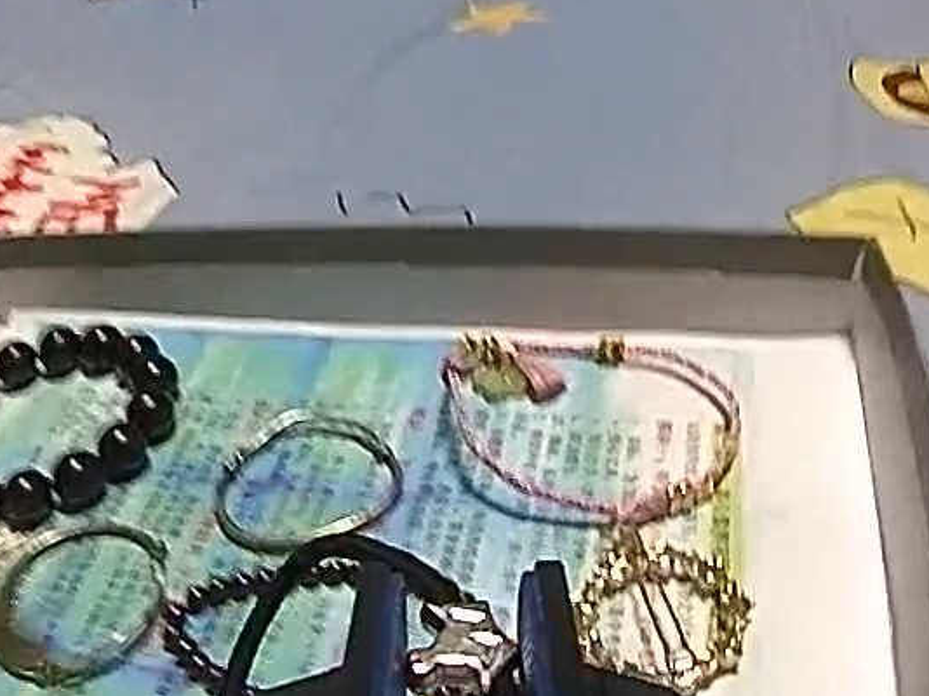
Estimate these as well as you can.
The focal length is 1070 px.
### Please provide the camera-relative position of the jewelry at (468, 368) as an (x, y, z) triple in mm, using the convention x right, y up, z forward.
(5, -7, 300)

